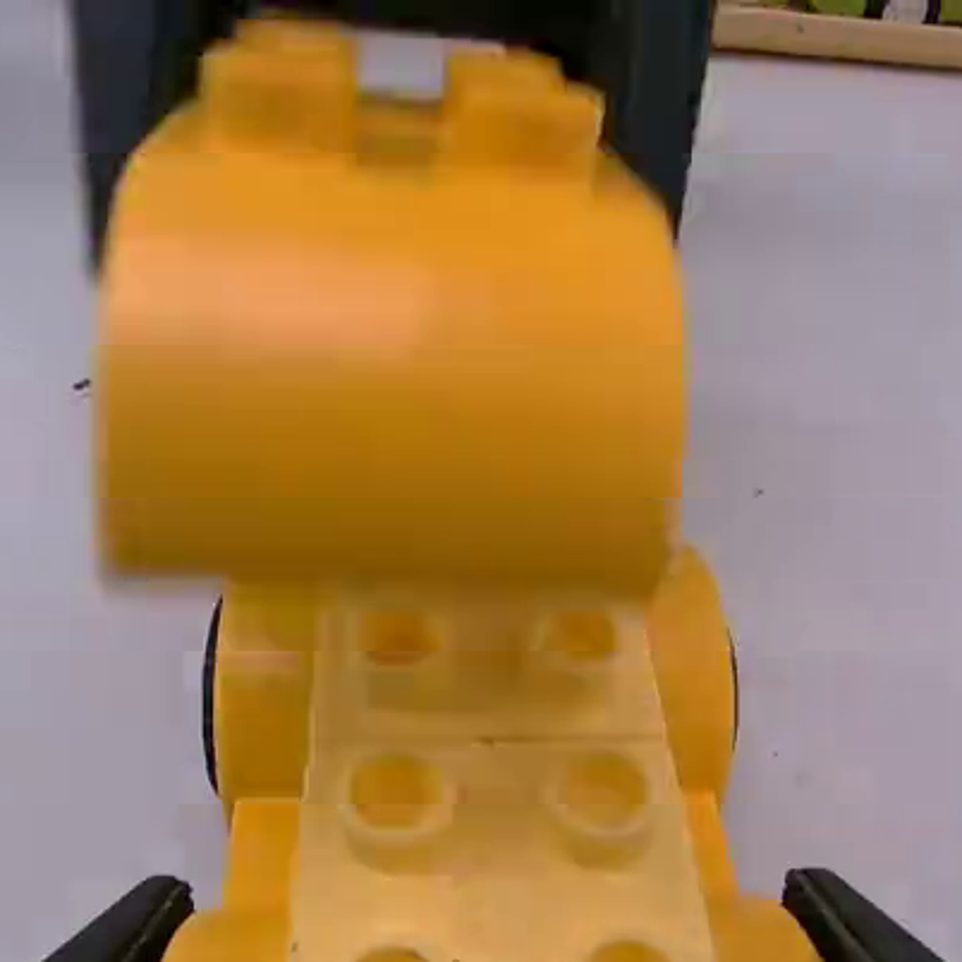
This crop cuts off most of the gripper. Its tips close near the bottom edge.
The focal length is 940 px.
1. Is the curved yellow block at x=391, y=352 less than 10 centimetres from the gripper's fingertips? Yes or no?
Yes
